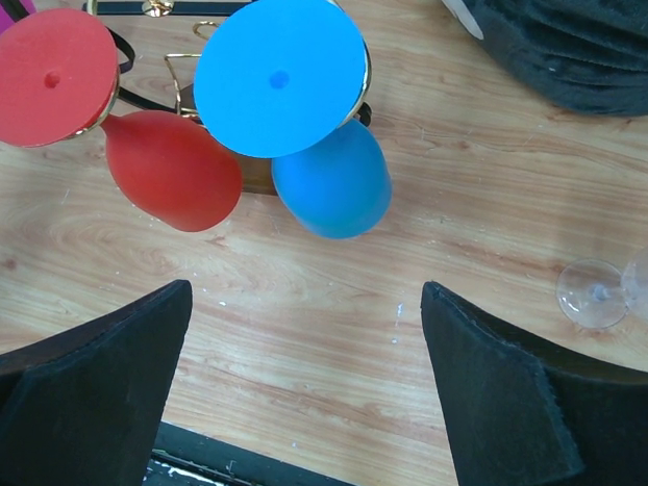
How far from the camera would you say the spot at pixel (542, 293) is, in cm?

about 40.8 cm

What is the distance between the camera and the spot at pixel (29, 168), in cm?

about 50.6 cm

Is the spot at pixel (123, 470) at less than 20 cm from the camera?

yes

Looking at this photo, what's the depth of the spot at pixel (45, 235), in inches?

about 19.2 in

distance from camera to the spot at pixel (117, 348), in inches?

about 3.7 in

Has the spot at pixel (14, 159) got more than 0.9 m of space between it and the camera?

no

